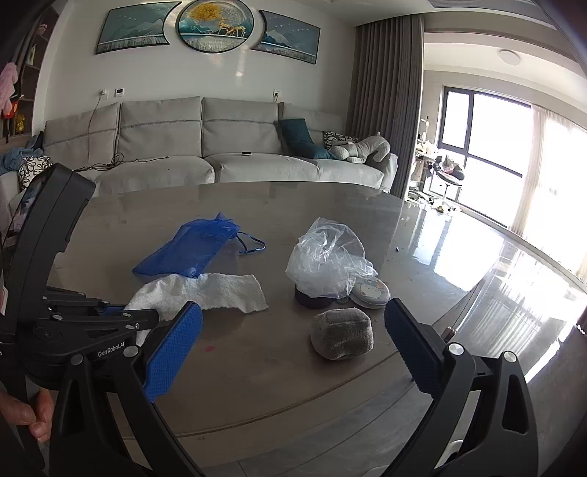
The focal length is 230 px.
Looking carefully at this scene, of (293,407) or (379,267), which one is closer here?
(293,407)

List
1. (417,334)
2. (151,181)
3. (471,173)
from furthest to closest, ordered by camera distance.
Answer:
(471,173)
(151,181)
(417,334)

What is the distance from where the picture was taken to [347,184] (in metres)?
0.91

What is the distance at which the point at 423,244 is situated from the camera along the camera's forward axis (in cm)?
43.5

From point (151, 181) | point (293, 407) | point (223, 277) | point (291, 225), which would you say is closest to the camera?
point (293, 407)

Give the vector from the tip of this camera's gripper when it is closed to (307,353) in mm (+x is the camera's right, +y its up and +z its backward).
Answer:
(12, -64, -55)

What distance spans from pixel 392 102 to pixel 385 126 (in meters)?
0.30

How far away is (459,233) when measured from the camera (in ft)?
1.81

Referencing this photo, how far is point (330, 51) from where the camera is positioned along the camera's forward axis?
6.422ft

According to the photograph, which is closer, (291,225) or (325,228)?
(325,228)

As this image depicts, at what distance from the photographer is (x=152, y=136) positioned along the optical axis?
1330 millimetres

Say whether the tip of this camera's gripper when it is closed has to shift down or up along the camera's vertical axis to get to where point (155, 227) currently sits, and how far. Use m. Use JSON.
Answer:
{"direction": "up", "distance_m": 0.062}

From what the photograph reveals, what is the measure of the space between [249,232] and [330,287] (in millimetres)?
228

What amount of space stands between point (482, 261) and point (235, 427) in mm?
578

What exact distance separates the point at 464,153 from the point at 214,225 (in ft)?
13.49

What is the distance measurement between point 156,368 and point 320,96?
275.8cm

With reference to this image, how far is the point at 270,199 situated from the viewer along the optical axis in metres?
0.58

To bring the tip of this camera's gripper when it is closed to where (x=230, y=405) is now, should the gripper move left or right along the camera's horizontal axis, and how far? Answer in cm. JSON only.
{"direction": "left", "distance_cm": 4.6}

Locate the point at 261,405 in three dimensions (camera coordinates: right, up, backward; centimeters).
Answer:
(-2.3, -12.1, -13.2)

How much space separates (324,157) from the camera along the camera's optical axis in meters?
1.75

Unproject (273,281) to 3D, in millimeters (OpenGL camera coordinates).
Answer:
(-24, -50, -275)

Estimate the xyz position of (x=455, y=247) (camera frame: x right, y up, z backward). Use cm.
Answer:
(39.5, -1.6, -44.7)

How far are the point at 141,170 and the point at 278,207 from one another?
0.97 metres

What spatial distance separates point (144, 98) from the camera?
135.0 cm

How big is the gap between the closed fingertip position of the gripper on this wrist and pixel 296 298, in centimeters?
12.1

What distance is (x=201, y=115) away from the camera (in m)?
1.56
